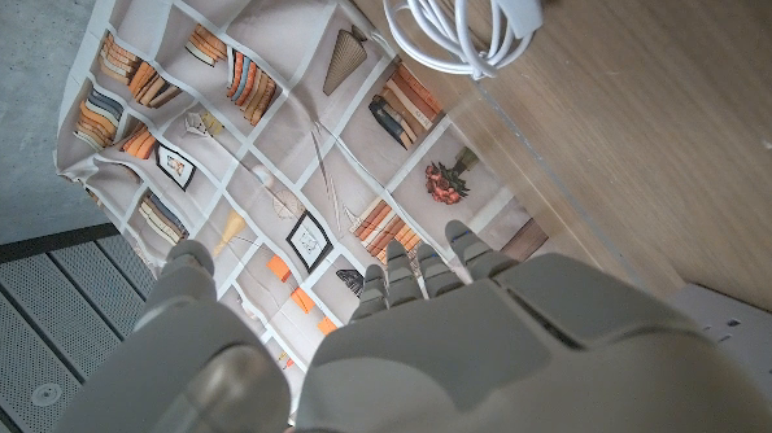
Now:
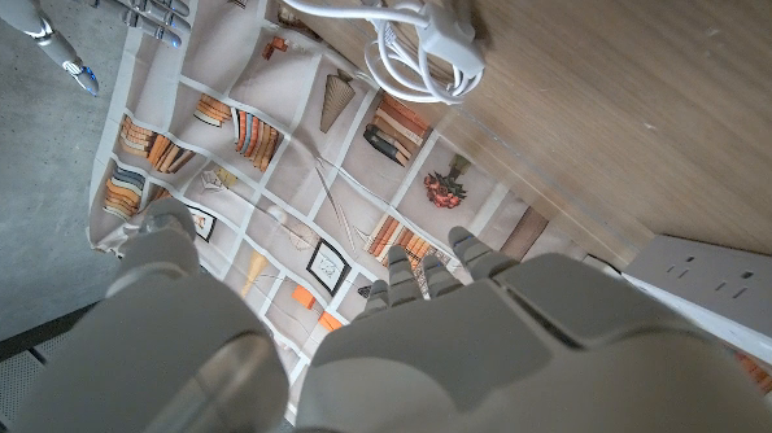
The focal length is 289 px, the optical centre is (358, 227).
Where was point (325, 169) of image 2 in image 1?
[321, 136]
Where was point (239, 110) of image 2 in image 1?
[236, 51]
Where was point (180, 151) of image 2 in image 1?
[166, 84]
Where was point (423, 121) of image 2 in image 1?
[437, 103]
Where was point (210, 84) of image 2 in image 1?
[207, 15]
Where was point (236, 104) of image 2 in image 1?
[234, 43]
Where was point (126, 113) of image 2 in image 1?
[109, 29]
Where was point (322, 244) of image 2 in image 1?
[306, 216]
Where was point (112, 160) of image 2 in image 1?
[88, 80]
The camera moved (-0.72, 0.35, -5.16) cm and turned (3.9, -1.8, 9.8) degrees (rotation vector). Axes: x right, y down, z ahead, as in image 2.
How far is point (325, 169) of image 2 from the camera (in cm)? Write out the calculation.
Match in image 1: (321, 136)
Lens distortion: small
Without the rotation = (321, 136) rotated by (-3.9, 1.8, -9.8) degrees = (318, 164)
Disparity in x = 318 - 325 = -7 px, too small to triangulate
Depth ≈ 72.1 cm
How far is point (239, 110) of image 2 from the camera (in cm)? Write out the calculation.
Match in image 1: (236, 51)
Lens distortion: small, but non-square pixels can throw off triangulation
Depth ≈ 75.2 cm
